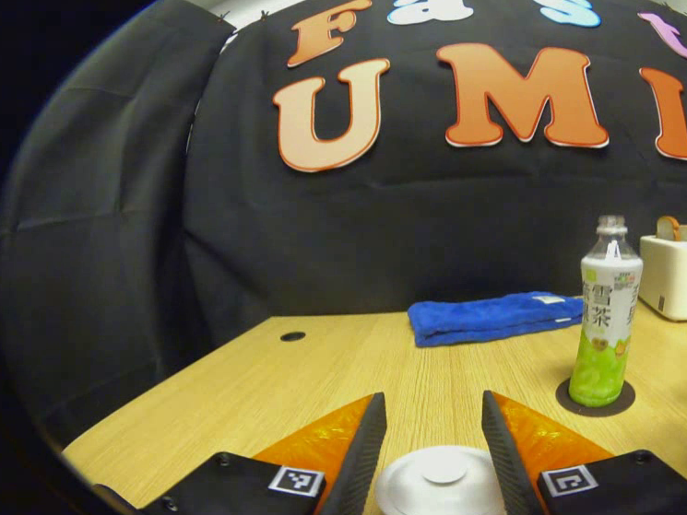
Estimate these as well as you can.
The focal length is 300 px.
how much farther the spot at (380, 212) is than the spot at (228, 392) ... 257 millimeters
the spot at (527, 346) depth (from camera) ... 381 millimeters
distance from camera to the spot at (394, 481) ... 139 millimeters
est. distance the spot at (527, 346) to the spot at (449, 417) ... 217 millimeters
estimated depth of the spot at (449, 417) ... 267 millimeters
direct distance the spot at (228, 392)–the spot at (245, 248) ... 483 millimeters
the spot at (245, 248) observed depth ... 789 millimeters
depth of the spot at (421, 436) ... 245 millimeters
